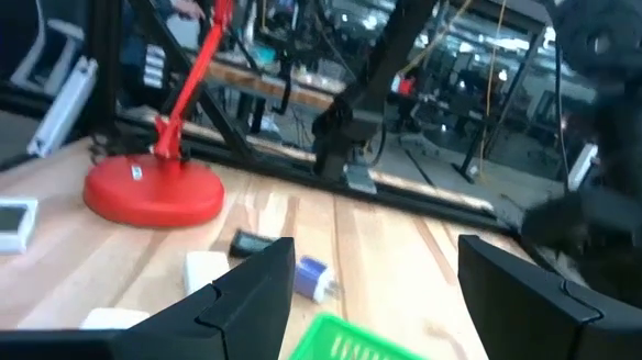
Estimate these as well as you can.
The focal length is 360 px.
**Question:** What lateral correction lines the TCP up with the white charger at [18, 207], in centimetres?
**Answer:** Approximately 30.7 centimetres to the left.

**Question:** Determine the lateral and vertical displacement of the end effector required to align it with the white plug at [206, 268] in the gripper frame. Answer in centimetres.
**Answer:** Shift 13.5 centimetres to the left and 11.2 centimetres down.

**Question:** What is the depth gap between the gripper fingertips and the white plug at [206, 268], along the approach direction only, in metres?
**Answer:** About 0.169 metres, forward only.

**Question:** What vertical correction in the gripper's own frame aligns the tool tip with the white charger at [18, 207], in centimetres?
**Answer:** The gripper should go 6.7 centimetres down.

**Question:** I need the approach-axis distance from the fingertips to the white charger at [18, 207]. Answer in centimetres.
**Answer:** Looks like 19.6 centimetres.

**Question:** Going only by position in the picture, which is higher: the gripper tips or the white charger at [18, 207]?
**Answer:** In the picture, the white charger at [18, 207] appears higher than the gripper tips.

